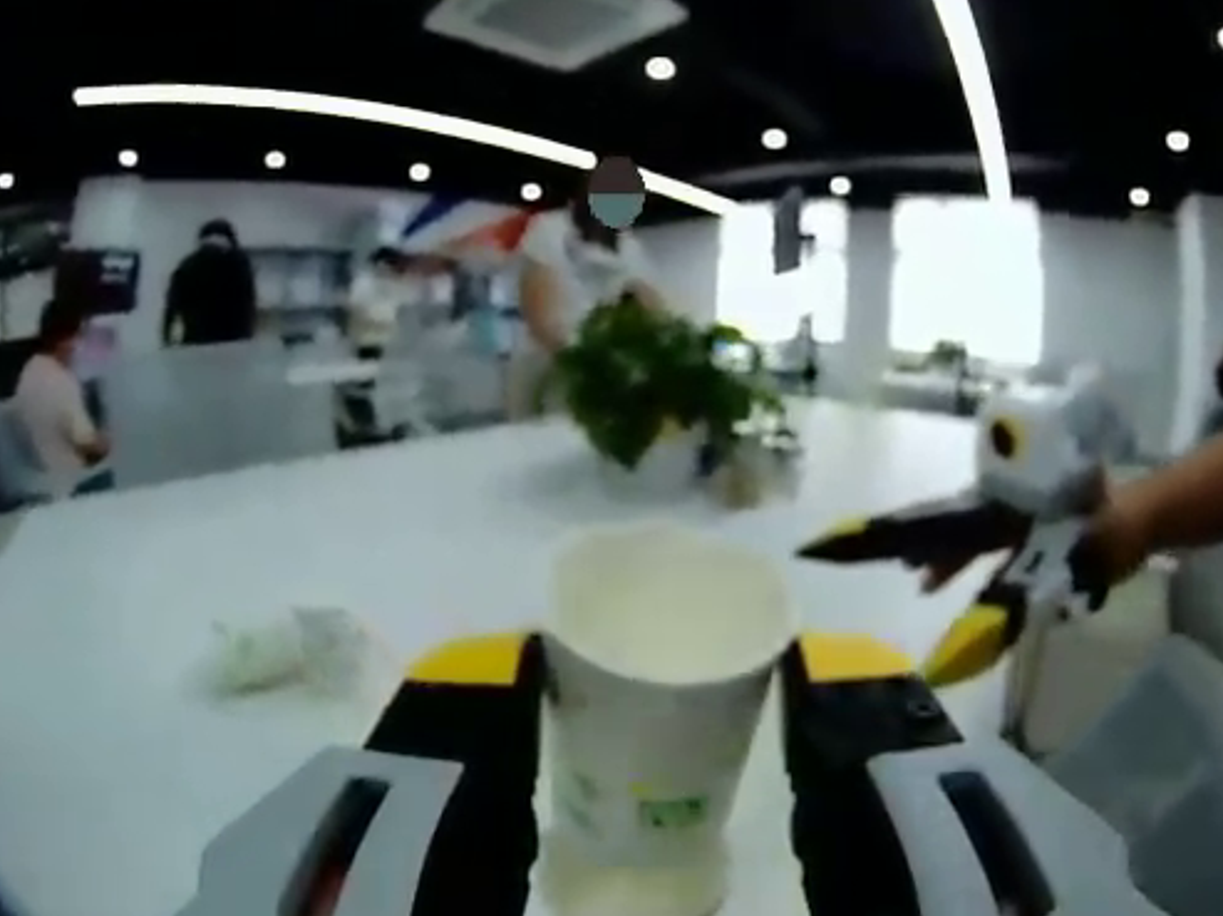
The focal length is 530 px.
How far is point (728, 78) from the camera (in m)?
3.32
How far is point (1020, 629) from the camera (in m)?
0.18
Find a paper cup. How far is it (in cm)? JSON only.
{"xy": [668, 636], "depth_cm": 9.6}
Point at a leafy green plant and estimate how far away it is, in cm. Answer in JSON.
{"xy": [638, 376], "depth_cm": 74.5}
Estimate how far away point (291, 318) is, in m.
4.04
